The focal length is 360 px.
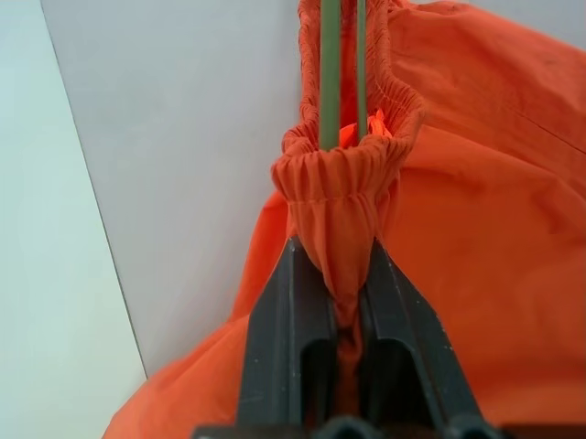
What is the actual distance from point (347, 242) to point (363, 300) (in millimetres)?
11

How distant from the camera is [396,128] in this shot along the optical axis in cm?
9.3

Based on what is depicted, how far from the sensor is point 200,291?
0.265 metres

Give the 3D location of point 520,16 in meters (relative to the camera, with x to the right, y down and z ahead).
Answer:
(0.141, -0.126, 0.217)

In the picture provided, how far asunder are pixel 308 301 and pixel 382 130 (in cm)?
5.4

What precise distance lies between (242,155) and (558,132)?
19.7 cm

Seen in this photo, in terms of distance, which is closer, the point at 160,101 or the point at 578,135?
the point at 578,135

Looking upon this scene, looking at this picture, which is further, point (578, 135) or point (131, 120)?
point (131, 120)

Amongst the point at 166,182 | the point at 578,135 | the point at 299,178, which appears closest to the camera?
the point at 299,178

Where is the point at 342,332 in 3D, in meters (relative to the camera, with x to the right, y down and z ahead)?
(0.010, 0.021, 0.067)

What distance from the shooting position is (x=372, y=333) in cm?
6.1

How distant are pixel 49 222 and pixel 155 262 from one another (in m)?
0.116

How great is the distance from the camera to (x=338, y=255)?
6.6 cm

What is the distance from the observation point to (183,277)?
27.1 centimetres

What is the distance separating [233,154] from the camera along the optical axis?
0.275 meters

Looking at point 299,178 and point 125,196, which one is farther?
point 125,196

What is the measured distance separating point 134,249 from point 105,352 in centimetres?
8.4

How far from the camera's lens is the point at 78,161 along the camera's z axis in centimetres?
31.6

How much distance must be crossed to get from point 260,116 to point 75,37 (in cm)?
21.7

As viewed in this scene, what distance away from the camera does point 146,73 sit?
310 millimetres

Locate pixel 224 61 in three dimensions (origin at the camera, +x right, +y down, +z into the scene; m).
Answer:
(-0.054, -0.129, 0.290)

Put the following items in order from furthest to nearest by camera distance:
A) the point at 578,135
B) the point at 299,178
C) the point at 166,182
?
the point at 166,182, the point at 578,135, the point at 299,178

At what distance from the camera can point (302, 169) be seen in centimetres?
6.2
